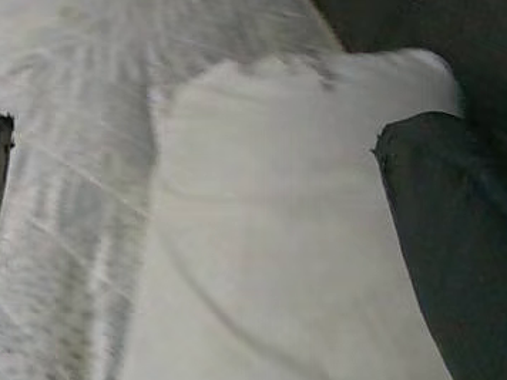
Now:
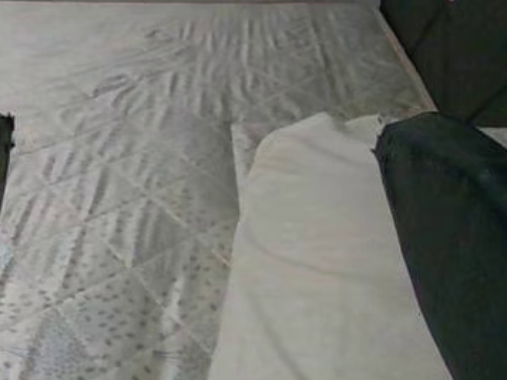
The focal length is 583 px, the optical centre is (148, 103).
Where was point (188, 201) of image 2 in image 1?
[109, 165]
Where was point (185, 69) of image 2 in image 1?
[101, 41]
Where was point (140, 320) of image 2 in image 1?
[66, 285]
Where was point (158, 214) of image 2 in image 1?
[80, 181]
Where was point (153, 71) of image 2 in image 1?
[68, 47]
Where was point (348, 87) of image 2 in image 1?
[260, 40]
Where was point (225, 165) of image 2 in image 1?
[145, 127]
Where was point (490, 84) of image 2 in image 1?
[384, 17]
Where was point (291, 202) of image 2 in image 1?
[200, 145]
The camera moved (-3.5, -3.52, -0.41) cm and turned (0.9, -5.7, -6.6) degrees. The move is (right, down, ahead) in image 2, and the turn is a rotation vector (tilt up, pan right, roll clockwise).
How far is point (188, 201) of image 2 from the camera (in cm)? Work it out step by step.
Match in image 1: (109, 165)
Lens distortion: small
Without the rotation = (109, 165) rotated by (-0.9, 5.7, 6.6) degrees = (160, 173)
Parallax in x = 160 - 188 = -28 px
Pixels from centre = 160 - 148 = 12 px
Depth = (focal length · move right - pixels from centre · move ahead) / parallax = (583 · (-3.5) - 12 · (-0.41)) / (-28) = (-2040.5 - (-4.92)) / (-28) = -2035.58 / (-28) = 72.7 cm
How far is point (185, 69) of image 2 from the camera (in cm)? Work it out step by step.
Match in image 1: (101, 41)
Lens distortion: small
Without the rotation = (101, 41) rotated by (-0.9, 5.7, 6.6) degrees = (166, 49)
Parallax in y = 49 - 69 = -20 px
Pixels from centre = 49 - 103 = -54 px
Depth = (focal length · move down - pixels from centre · move ahead) / parallax = (583 · (-3.52) - (-54) · (-0.41)) / (-20) = (-2052.16 - 22.14) / (-20) = -2074.3 / (-20) = 103.7 cm
